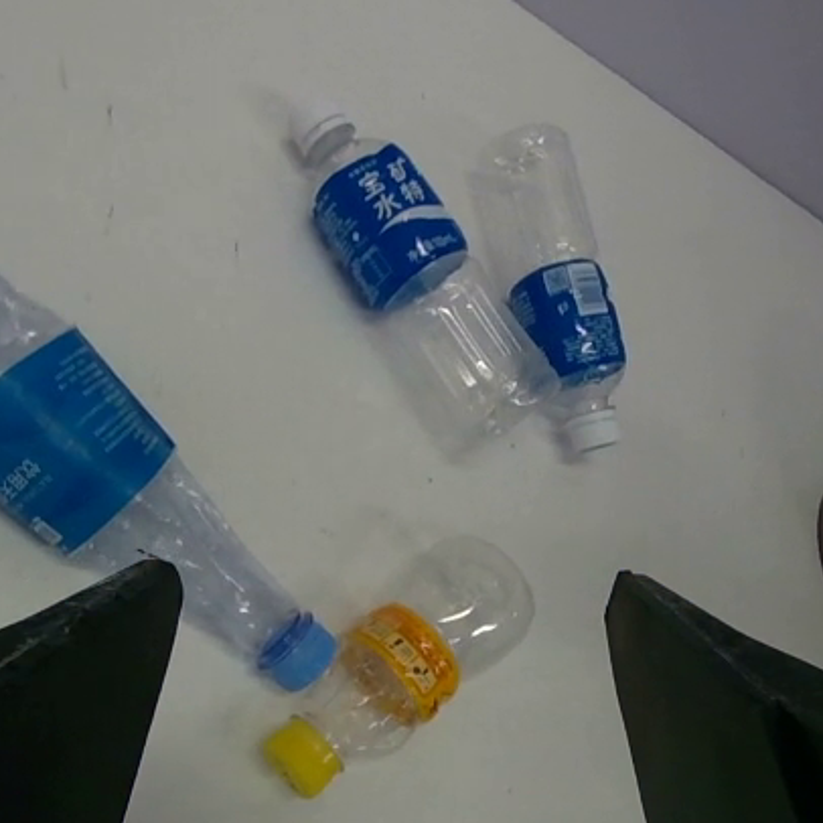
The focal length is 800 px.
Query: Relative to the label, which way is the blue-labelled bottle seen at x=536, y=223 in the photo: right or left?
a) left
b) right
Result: b) right
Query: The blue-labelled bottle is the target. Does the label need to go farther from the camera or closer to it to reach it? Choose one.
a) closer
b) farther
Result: b) farther
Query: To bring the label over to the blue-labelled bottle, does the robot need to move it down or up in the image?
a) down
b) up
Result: b) up
